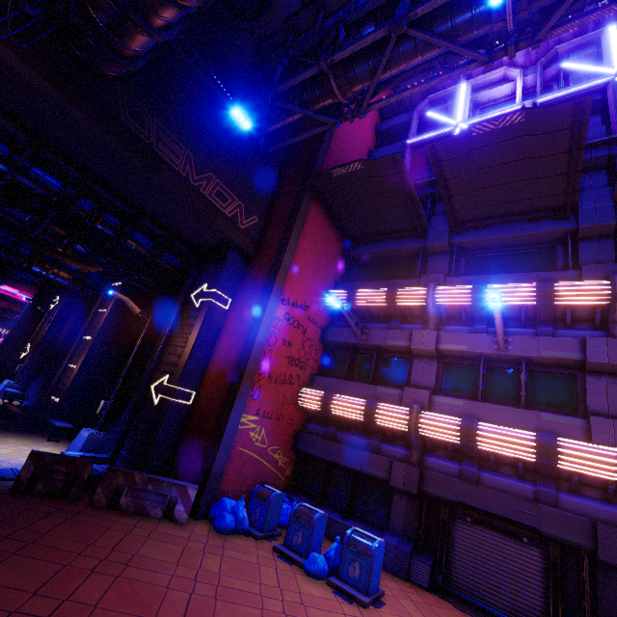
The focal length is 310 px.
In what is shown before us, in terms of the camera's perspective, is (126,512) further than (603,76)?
No

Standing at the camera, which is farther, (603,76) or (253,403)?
(603,76)

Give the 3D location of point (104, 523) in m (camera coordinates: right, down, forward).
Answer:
(-4.77, 5.02, 7.21)

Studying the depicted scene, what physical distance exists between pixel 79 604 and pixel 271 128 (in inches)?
584

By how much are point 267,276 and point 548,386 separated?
10185mm

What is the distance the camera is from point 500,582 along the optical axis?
825 cm

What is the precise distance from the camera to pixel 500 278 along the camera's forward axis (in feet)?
36.5

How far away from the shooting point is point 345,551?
7641 millimetres

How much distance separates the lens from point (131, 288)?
58.6 feet

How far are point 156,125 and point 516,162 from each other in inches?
460

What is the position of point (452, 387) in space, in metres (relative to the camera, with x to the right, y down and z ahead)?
(5.18, 2.82, 11.08)

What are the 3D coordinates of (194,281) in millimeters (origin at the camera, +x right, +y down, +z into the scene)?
(-5086, -1223, 13734)

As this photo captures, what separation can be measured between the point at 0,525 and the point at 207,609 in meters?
4.38

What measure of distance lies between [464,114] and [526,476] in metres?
15.6

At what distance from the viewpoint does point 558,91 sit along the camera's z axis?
500 inches

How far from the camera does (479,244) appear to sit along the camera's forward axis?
40.8ft

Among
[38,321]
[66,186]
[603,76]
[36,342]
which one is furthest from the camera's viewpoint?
[38,321]

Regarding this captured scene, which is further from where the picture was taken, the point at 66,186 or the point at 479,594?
the point at 66,186

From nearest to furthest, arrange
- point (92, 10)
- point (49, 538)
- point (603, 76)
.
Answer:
point (49, 538) → point (92, 10) → point (603, 76)

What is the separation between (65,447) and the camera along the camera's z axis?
40.5 feet

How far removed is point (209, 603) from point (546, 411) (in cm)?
988

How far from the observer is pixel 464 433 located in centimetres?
912

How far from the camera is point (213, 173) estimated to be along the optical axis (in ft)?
38.8
